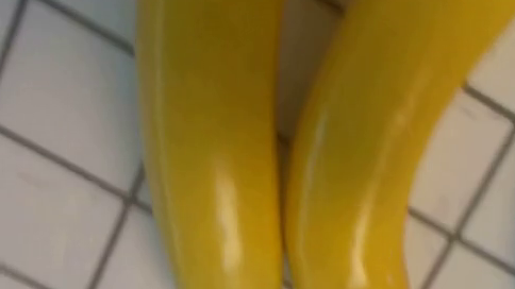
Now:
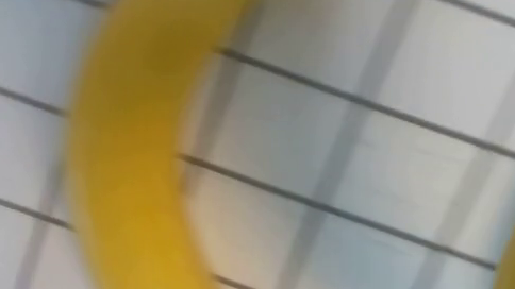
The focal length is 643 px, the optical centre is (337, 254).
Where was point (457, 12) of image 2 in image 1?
out of view
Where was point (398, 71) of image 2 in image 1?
out of view
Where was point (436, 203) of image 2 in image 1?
out of view
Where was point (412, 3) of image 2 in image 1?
out of view
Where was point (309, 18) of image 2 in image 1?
out of view
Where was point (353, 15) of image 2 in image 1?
out of view
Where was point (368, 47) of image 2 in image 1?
out of view
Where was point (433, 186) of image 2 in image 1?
out of view
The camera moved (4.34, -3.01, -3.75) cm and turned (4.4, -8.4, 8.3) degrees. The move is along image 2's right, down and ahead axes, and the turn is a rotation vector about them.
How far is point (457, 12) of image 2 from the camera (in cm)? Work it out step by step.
Same point in image 1: out of view, so can't triangulate
Estimated depth ≈ 22.7 cm
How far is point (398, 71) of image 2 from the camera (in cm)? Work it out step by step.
Same point in image 1: out of view, so can't triangulate
Estimated depth ≈ 23.3 cm
